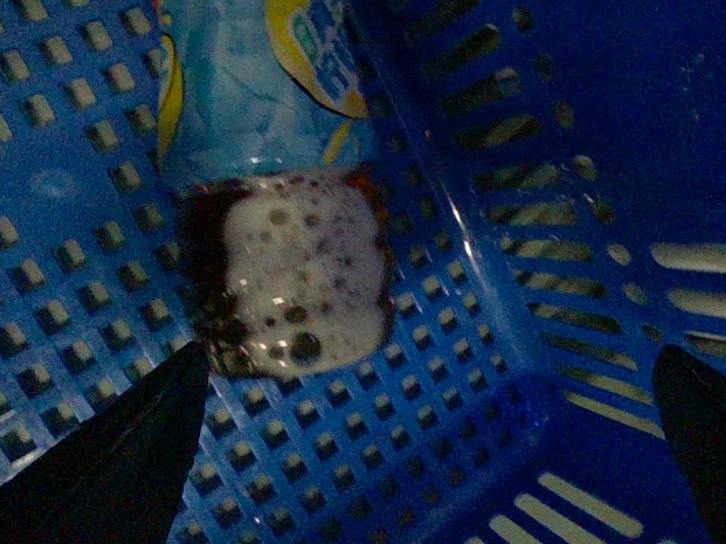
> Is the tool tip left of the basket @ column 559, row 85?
Yes
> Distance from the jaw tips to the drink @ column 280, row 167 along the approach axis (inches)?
2.0
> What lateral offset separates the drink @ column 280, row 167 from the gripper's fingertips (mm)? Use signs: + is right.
-33
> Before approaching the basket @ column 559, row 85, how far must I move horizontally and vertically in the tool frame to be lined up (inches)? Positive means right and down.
(1.6, -1.2)
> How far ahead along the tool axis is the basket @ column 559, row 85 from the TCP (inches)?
3.1
